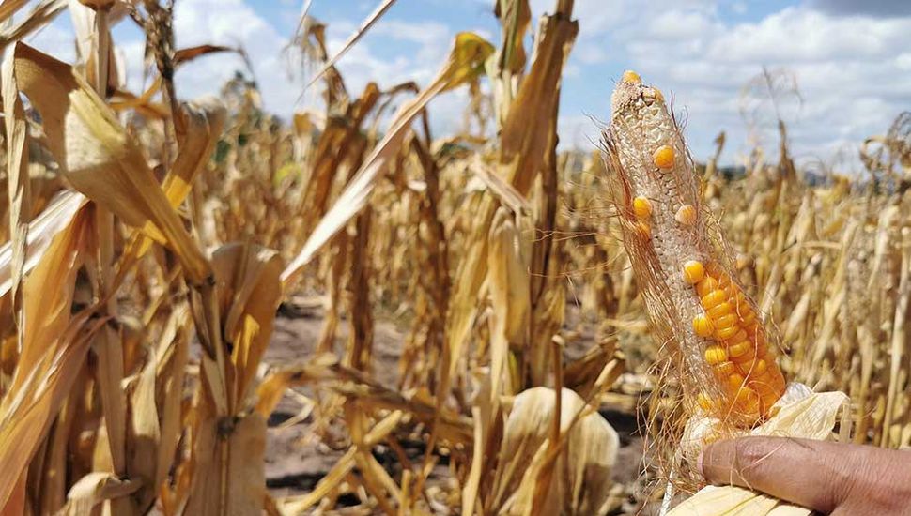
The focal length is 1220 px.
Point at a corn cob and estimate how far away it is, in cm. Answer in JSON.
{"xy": [686, 263], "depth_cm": 49.7}
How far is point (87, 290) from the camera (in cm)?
67.9
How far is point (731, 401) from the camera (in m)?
0.51
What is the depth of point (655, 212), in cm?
49.8
